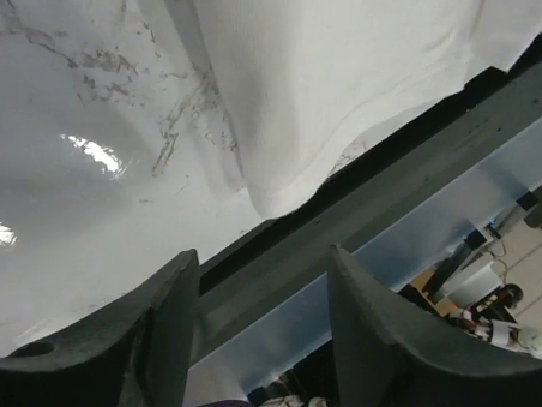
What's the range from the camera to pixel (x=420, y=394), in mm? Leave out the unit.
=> 61
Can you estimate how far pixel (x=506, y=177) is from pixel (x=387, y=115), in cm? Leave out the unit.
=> 40.2
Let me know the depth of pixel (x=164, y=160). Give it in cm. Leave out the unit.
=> 15.0
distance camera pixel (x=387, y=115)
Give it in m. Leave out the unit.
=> 0.206
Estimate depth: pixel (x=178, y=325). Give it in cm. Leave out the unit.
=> 11.6
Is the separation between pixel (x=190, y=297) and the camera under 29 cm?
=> Yes
